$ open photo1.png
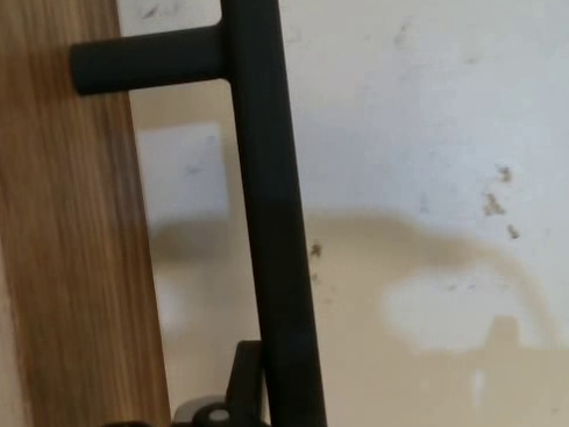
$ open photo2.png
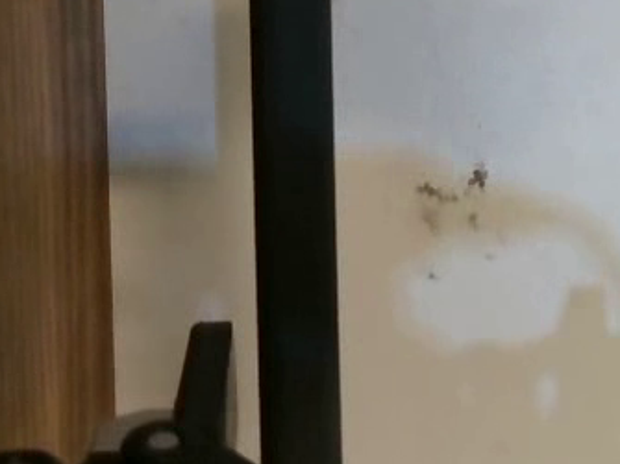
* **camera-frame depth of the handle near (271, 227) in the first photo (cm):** 17.0
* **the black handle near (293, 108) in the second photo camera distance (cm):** 19.4
